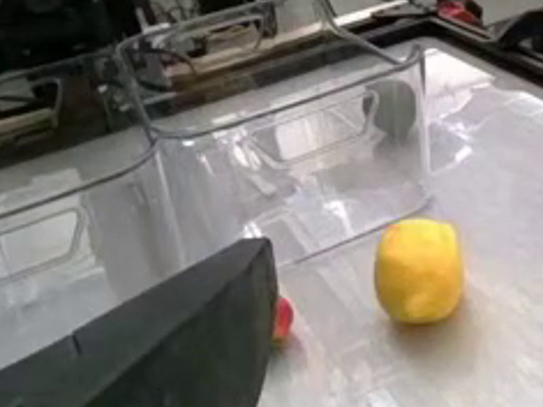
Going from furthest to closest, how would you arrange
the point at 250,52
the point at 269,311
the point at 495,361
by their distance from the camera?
the point at 250,52 → the point at 495,361 → the point at 269,311

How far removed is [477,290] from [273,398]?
12.2 cm

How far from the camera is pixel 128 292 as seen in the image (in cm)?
45.0

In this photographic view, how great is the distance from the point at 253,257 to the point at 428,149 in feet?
1.584

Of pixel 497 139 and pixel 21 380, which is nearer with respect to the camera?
pixel 21 380

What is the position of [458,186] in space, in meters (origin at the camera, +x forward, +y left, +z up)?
(0.510, -0.130, 0.011)

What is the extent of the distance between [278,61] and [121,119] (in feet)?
0.549

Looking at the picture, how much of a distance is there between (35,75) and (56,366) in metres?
0.719

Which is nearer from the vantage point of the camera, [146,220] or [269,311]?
[269,311]

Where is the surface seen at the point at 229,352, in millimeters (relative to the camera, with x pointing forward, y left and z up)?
(93, 4, -17)

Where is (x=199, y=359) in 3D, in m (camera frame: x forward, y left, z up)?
(0.086, 0.007, -0.017)

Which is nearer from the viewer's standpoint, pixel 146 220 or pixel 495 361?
pixel 495 361

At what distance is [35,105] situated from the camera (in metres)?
0.808

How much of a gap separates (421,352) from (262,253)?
11.38 inches

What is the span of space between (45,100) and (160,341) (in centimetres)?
76.2

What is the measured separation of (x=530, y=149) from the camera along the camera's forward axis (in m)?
0.529

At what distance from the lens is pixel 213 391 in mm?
90

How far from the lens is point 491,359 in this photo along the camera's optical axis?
0.357 meters

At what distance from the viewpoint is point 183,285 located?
93mm

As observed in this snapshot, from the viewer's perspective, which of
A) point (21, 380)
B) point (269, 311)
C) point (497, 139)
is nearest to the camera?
point (21, 380)

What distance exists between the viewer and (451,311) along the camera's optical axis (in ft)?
1.249

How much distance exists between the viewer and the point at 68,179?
27.41 inches

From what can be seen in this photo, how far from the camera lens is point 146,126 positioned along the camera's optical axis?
2.298 feet
